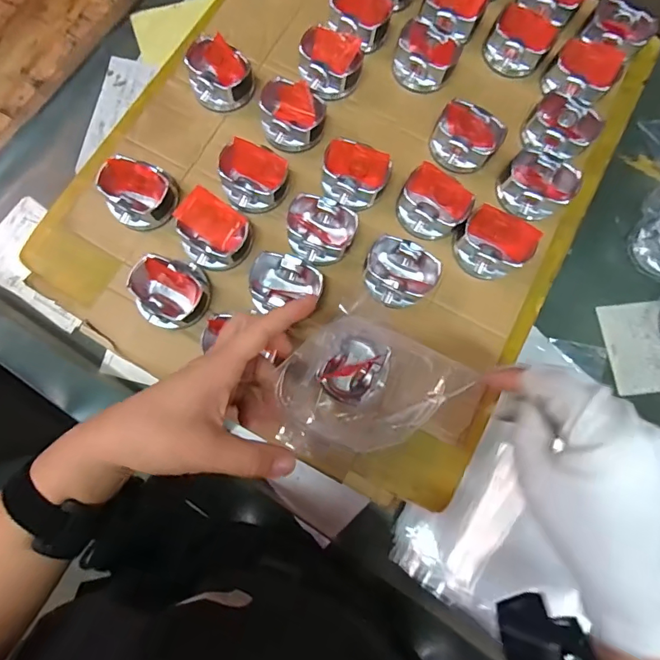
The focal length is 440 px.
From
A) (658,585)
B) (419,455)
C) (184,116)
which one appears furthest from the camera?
(184,116)

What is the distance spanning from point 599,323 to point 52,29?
156.3 cm

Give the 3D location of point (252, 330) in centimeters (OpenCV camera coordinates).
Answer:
(-5.2, -0.1, 28.6)

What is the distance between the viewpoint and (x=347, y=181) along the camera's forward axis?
44.7 centimetres

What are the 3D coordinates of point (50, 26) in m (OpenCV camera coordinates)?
(-0.821, -0.893, 1.163)

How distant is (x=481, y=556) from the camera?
461mm

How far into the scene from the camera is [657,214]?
20.58 inches

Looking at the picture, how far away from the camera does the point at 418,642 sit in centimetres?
47.5

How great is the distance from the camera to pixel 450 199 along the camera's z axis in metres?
0.447

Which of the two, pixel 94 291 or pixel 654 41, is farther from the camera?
pixel 654 41

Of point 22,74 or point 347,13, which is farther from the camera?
point 22,74

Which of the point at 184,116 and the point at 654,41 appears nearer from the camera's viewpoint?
the point at 184,116

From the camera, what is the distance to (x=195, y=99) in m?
0.472

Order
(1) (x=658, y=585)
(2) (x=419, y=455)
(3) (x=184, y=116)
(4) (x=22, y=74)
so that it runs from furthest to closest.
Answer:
(4) (x=22, y=74) → (3) (x=184, y=116) → (2) (x=419, y=455) → (1) (x=658, y=585)

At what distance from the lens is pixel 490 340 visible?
0.475 m

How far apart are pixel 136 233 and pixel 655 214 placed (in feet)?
1.935

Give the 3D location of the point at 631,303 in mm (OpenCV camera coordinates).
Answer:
(361, -35, 551)

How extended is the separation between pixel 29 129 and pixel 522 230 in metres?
0.587

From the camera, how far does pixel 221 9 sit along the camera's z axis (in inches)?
19.63

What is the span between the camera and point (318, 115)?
443 mm

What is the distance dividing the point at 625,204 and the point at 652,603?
1.638ft

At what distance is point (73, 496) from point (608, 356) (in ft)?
1.813

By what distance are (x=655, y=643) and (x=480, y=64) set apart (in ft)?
1.774
